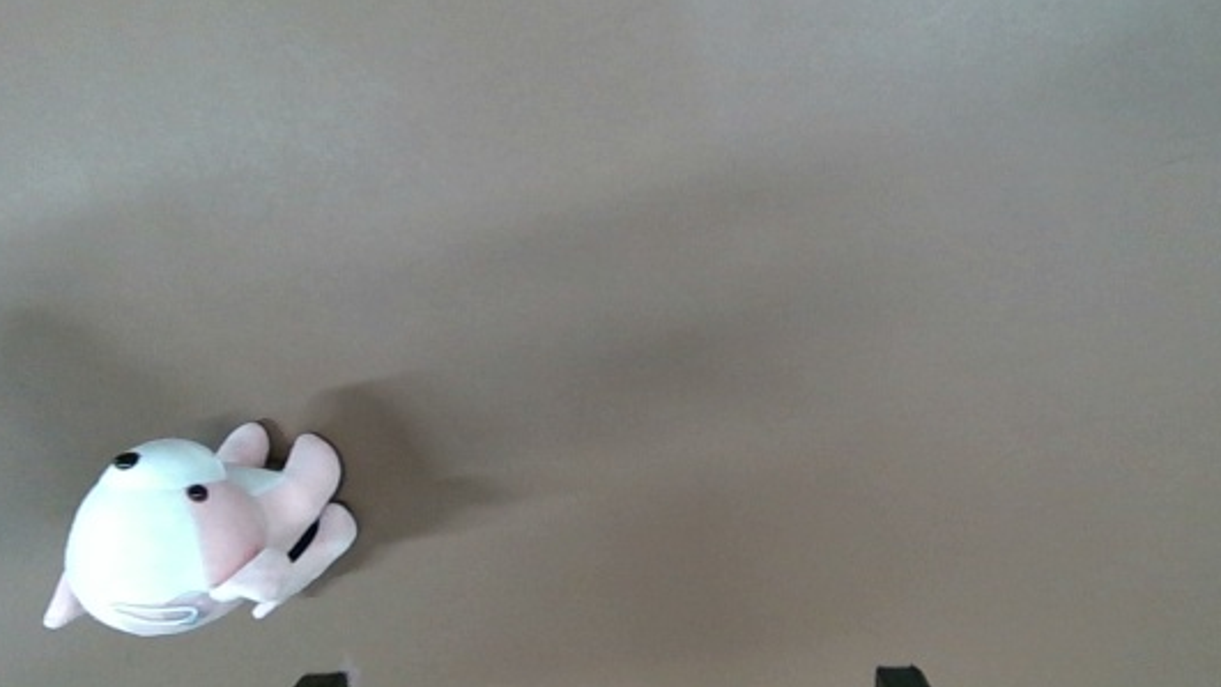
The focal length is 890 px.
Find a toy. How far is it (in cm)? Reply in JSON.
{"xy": [187, 531], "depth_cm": 50.7}
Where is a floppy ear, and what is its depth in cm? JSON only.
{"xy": [63, 610], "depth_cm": 55.6}
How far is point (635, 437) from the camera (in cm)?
58.5
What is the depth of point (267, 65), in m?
0.551
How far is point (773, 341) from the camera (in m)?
0.547
